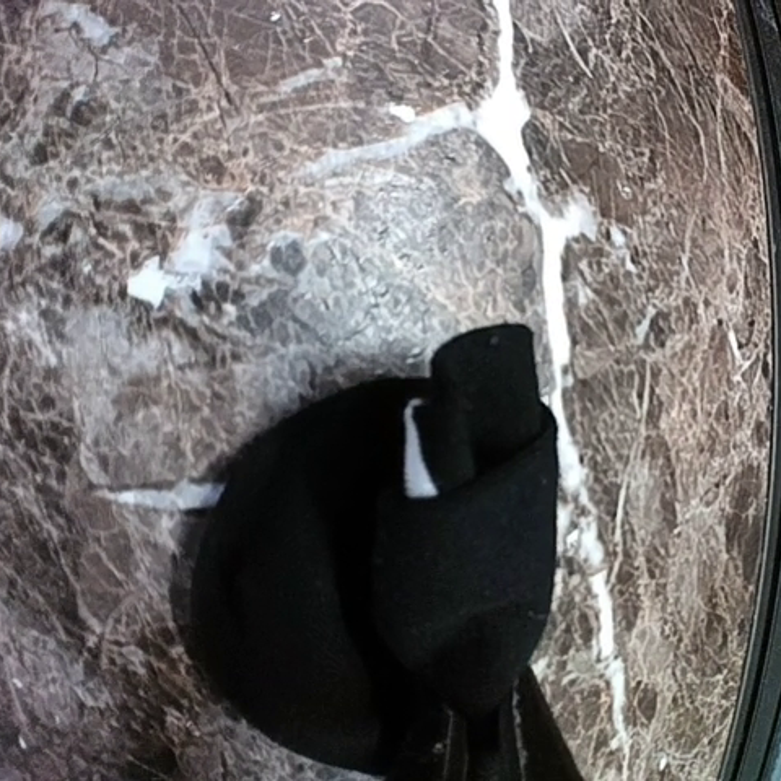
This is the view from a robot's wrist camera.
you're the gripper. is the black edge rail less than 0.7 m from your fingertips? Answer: Yes
